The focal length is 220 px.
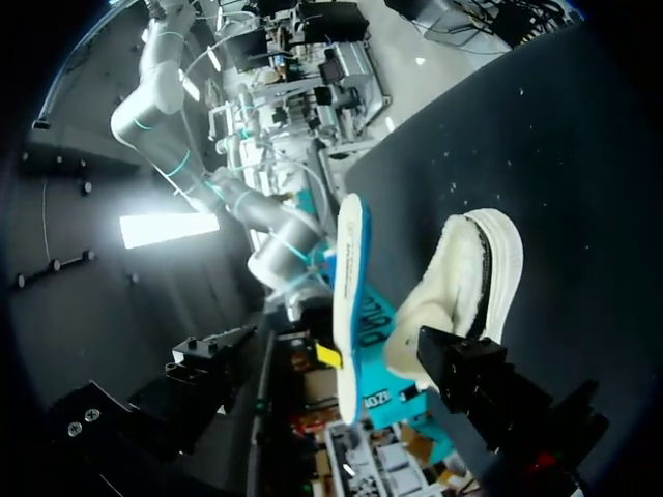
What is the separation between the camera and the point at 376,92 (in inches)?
56.57

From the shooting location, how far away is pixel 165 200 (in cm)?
257.1

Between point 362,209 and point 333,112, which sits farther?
point 333,112

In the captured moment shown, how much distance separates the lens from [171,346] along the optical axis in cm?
212.9

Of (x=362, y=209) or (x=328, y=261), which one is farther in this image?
(x=328, y=261)

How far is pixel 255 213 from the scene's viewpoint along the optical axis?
19.52 inches

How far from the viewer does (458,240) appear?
0.190 m

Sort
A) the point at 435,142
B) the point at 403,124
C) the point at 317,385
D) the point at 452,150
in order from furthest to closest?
the point at 317,385 > the point at 403,124 > the point at 435,142 > the point at 452,150

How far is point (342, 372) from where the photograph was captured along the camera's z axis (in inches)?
9.04

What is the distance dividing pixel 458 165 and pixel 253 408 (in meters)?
3.857

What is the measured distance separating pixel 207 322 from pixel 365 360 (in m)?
3.674

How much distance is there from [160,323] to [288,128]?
361.7 centimetres

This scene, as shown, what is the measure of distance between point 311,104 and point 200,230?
2.783 m

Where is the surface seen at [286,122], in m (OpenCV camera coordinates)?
(-0.866, -2.253, 3.200)

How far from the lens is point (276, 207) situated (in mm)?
482

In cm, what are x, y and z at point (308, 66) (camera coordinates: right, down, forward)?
(-42.3, -275.0, 231.5)

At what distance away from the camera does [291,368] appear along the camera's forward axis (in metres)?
3.794

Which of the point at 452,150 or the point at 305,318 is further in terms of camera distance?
the point at 305,318

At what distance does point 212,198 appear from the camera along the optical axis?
0.581m

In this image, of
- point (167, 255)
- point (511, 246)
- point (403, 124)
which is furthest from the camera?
point (167, 255)

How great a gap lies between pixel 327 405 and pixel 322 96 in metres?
3.659

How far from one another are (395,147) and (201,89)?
222.58 inches

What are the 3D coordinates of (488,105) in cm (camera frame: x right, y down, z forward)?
(12.9, -12.8, 12.0)
